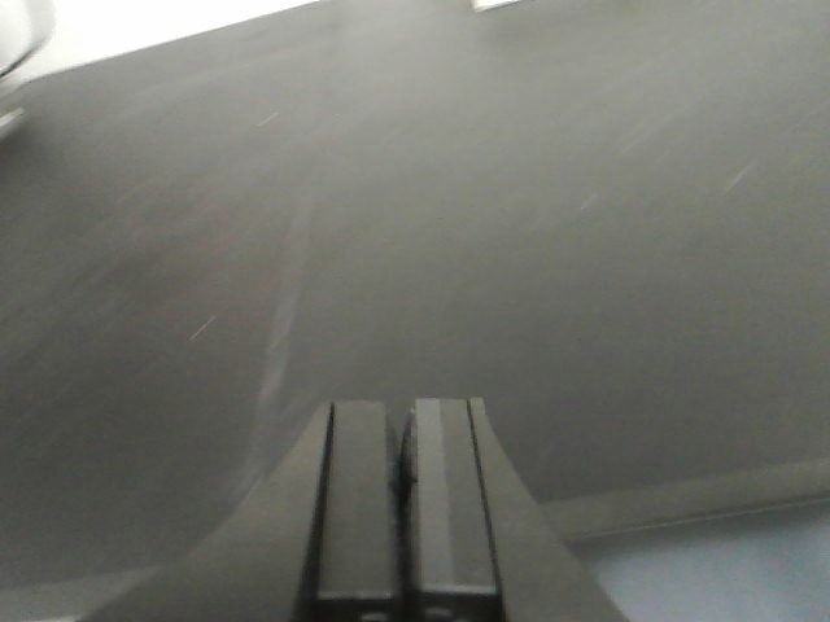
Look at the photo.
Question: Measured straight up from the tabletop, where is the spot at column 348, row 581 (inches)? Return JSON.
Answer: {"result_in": 5.3}

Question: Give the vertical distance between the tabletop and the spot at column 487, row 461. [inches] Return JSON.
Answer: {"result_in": 4.9}

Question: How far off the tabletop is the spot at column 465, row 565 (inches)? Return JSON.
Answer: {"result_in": 5.2}

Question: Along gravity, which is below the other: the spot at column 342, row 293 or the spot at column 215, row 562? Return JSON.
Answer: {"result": "spot at column 342, row 293"}

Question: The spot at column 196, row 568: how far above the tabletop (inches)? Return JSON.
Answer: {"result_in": 5.7}

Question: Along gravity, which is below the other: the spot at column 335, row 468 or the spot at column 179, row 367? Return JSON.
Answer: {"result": "spot at column 179, row 367"}

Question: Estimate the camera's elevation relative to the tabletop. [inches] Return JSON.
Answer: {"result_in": 8.2}

